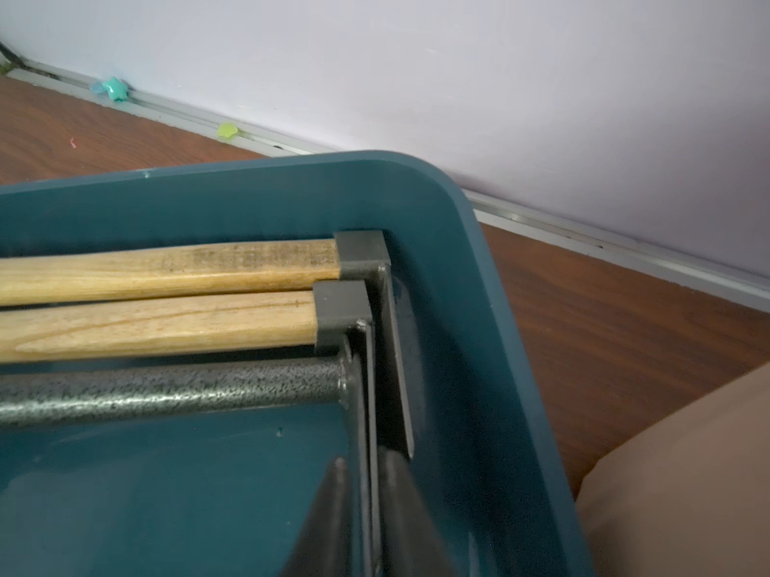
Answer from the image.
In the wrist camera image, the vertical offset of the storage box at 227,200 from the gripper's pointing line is 4.8 centimetres up.
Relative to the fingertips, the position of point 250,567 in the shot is lower.
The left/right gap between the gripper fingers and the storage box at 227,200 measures 8.0 centimetres to the left.
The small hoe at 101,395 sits 12.9 centimetres from the gripper's fingertips.
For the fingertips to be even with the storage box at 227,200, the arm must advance 12.9 centimetres.
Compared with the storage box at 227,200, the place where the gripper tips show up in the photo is lower.
